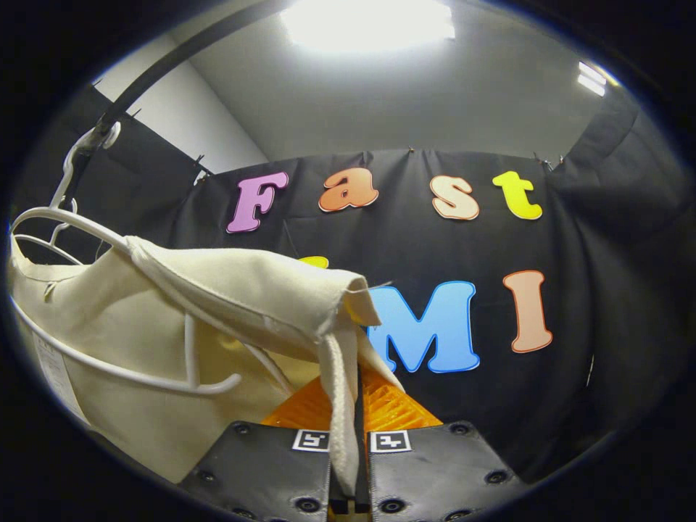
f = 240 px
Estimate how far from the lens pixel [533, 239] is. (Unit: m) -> 0.606 m.
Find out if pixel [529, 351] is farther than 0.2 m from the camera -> Yes
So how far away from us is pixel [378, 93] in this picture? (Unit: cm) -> Roughly 141.1 cm from the viewpoint.
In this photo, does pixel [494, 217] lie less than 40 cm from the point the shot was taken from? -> No
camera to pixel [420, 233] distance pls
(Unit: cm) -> It's roughly 71.7 cm from the lens.
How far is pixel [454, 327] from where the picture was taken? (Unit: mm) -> Pixel [454, 327] sits about 568 mm away.
